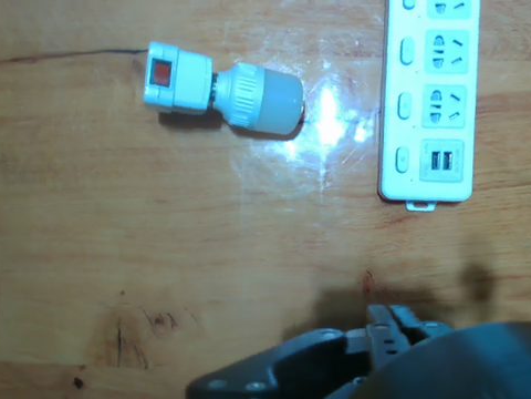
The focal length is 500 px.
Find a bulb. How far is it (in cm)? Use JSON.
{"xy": [254, 93], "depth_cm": 37.3}
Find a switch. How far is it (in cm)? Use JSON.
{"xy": [407, 43], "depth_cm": 38.9}
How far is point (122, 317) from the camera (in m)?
0.435
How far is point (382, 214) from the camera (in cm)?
42.6
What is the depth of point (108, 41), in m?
0.432
